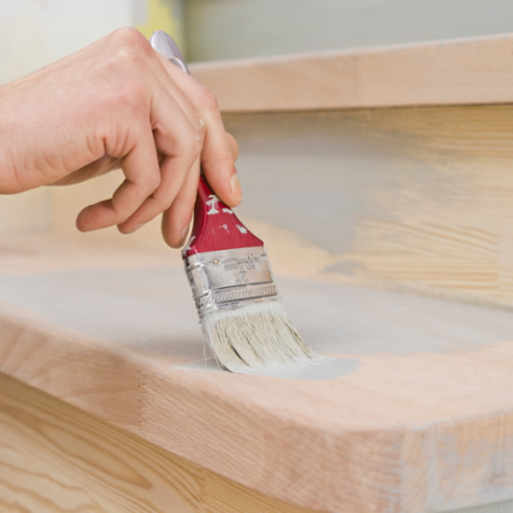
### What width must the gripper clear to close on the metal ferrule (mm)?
About 49 mm, judging by the image.

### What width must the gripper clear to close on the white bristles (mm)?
About 42 mm, judging by the image.

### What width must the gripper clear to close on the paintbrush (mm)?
About 46 mm, judging by the image.

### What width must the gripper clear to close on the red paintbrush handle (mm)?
About 41 mm, judging by the image.

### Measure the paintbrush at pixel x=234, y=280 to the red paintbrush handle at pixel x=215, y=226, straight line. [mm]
Straight line: 42 mm.

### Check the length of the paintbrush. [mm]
Best guess, 209 mm.

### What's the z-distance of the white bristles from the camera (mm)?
Looks like 716 mm.

